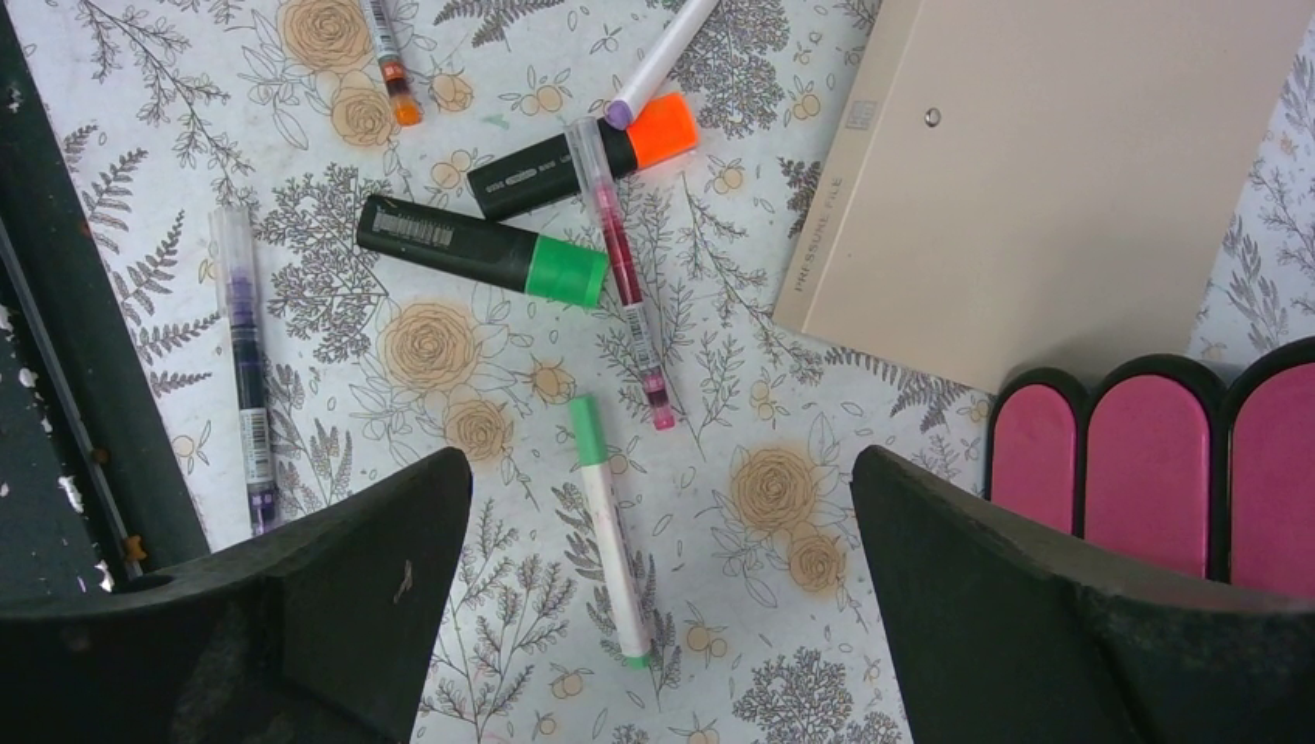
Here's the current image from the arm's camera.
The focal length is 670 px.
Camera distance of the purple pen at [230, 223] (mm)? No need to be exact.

271 mm

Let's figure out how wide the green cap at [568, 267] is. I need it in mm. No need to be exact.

31 mm

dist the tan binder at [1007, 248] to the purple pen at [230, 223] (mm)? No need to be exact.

349 mm

